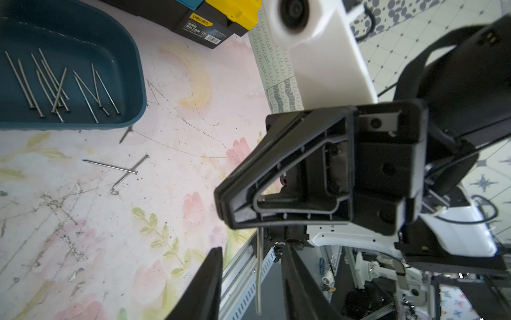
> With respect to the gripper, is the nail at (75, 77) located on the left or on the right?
Left.
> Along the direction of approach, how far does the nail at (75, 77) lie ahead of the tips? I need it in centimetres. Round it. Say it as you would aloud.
Twenty-three centimetres.
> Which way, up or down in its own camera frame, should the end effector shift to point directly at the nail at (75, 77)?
Up.
